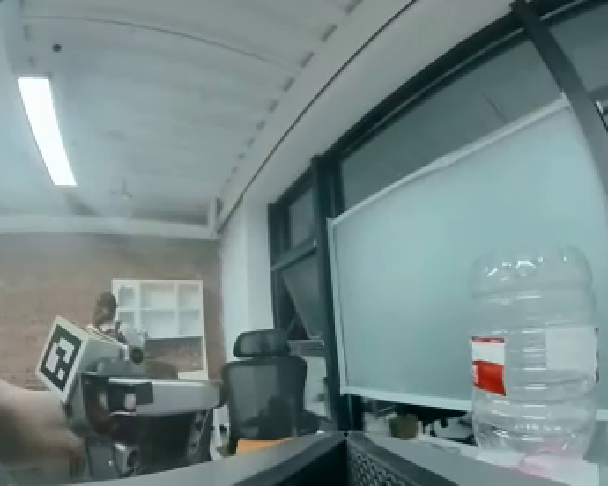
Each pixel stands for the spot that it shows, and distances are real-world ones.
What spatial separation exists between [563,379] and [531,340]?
0.08m

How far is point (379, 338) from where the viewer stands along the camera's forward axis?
1.43 meters

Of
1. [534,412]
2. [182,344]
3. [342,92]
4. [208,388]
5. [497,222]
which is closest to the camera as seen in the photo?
[208,388]

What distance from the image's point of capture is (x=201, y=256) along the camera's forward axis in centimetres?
339.3

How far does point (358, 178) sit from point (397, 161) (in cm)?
36.2

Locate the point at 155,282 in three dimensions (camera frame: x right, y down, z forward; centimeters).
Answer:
(-168.3, 39.2, 290.3)

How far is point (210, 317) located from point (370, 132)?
270.3 cm

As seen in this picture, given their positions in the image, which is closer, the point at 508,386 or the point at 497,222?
the point at 508,386

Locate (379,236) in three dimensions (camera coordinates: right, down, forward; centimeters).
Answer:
(44.0, -4.4, 153.4)

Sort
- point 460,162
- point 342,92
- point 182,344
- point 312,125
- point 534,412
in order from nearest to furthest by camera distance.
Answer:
point 534,412 < point 460,162 < point 342,92 < point 312,125 < point 182,344

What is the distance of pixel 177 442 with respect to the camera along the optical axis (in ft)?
0.72

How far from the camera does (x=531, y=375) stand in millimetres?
277

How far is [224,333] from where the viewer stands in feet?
10.40

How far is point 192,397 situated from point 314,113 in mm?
1810

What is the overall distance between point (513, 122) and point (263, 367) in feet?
5.83

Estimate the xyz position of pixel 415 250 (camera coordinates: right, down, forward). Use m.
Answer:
(0.565, 0.028, 1.294)

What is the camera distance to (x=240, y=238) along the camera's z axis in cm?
281.9

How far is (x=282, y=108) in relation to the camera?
1938mm

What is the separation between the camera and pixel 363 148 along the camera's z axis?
1859 millimetres

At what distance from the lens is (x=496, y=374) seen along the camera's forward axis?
12.74 inches

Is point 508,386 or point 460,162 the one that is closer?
point 508,386

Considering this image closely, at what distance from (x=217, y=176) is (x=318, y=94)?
1.56 meters

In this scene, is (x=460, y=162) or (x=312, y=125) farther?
(x=312, y=125)
